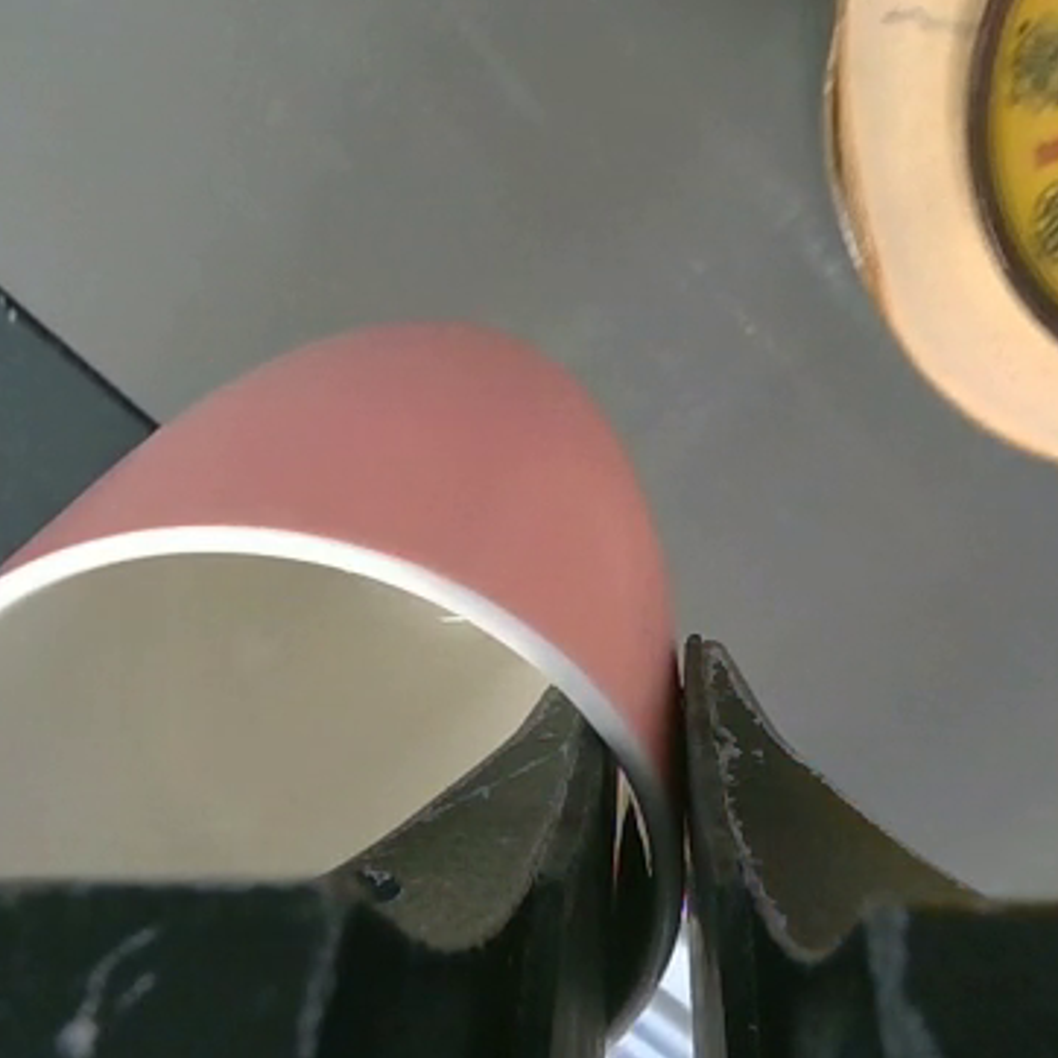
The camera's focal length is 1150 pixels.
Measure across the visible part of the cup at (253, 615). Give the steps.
Physical size ≈ 6.6 cm
Edges: (0, 570), (673, 690)
Size in the image = √((673 − 0)² + (690 − 570)²) = 684 px
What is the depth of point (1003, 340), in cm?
29.6
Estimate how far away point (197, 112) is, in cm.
30.6
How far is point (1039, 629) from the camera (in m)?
0.370
